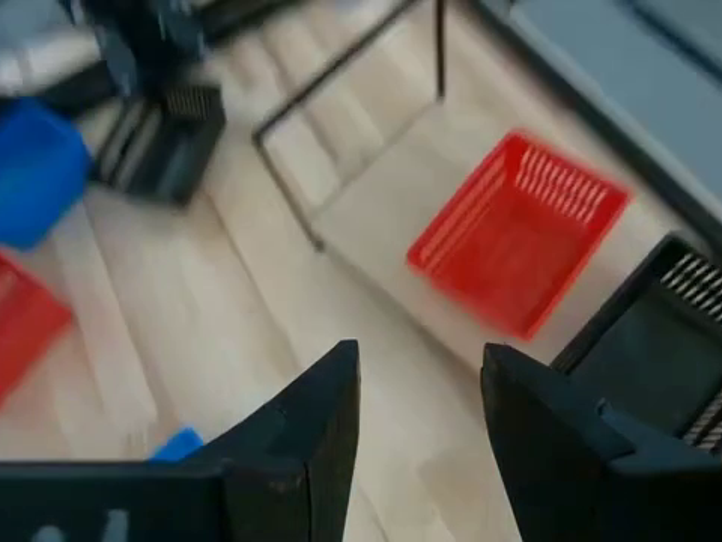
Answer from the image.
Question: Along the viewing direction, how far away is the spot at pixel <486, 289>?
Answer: 0.43 metres

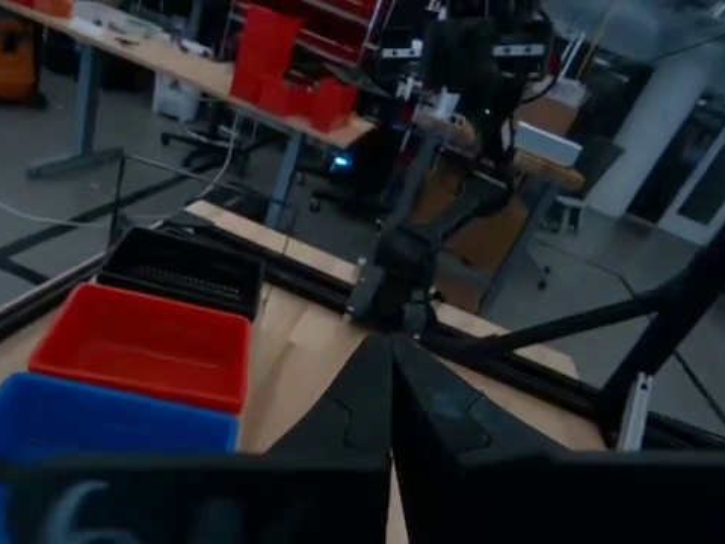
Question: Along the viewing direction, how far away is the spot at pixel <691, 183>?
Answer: 4.94 metres

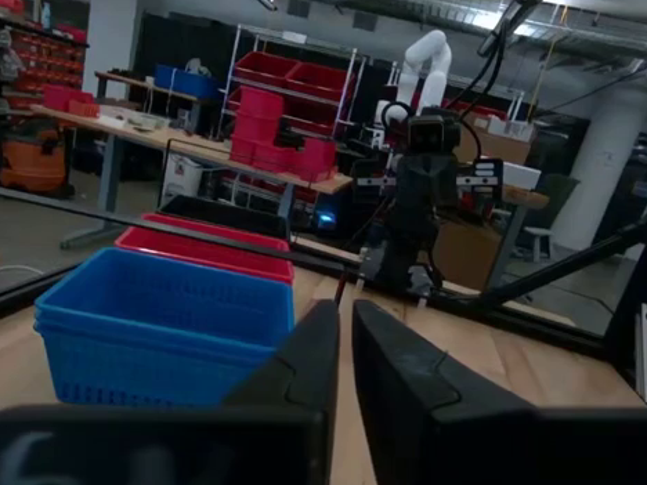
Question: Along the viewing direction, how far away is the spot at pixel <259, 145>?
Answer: 2.23 metres

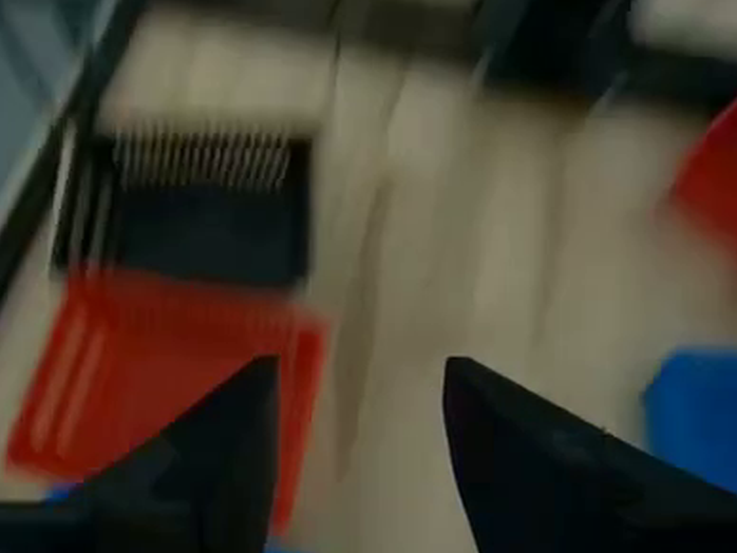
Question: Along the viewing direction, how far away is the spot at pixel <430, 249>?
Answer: 0.47 metres

